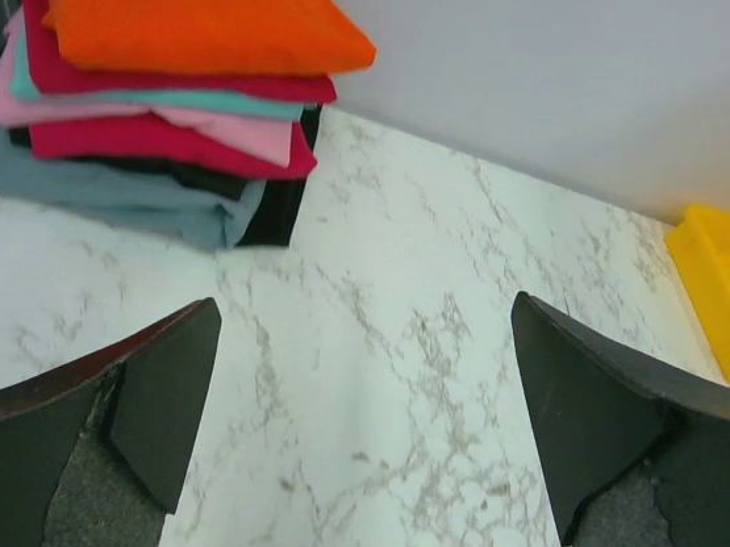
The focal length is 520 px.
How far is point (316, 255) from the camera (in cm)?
49.6
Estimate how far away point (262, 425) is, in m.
0.391
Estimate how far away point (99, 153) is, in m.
0.389
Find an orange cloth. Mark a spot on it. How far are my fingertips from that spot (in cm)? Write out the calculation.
Where the fingertips would meet: at (363, 311), depth ≈ 14.9 cm
Orange cloth: at (146, 0), depth ≈ 33.8 cm
Ahead = object depth − fingertip depth = 33.8 − 14.9 = 18.9 cm
Right of the fingertips ≈ -14.5 cm
Down from the fingertips ≈ -18.1 cm
Distance = √(ahead² + right² + down²) = √(18.9² + (-14.5)² + (-18.1)²) = 29.9 cm
